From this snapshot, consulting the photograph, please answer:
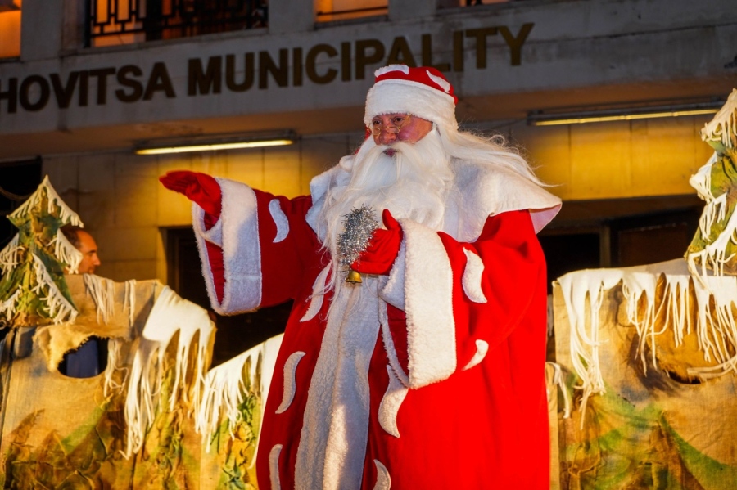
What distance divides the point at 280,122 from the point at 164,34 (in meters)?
1.76

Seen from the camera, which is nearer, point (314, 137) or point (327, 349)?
point (327, 349)

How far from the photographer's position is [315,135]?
8.10m

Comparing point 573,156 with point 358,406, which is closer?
point 358,406

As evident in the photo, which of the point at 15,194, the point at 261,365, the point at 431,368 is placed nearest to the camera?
the point at 431,368

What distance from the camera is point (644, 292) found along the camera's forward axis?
10.8ft

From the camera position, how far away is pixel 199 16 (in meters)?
8.38

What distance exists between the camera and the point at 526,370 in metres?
2.50

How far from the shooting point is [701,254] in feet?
10.5

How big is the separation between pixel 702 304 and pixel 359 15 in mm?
5261

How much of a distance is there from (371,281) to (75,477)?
7.15 feet

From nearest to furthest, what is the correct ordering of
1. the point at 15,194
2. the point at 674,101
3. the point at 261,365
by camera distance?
the point at 261,365 → the point at 674,101 → the point at 15,194

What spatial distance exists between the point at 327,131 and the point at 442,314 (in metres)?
5.86

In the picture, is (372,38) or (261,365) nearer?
(261,365)

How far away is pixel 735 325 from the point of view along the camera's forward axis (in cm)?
316

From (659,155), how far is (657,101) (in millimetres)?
444

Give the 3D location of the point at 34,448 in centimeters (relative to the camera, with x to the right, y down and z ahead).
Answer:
(-145, 89, 414)

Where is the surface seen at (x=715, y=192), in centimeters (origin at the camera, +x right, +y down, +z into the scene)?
(119, -18, 325)

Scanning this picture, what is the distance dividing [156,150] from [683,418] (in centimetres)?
599

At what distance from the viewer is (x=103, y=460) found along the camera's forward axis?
4.04m

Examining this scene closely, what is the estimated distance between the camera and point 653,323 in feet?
10.7

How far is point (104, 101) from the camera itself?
782cm

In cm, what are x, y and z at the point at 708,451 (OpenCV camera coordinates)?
(114, 70, 320)
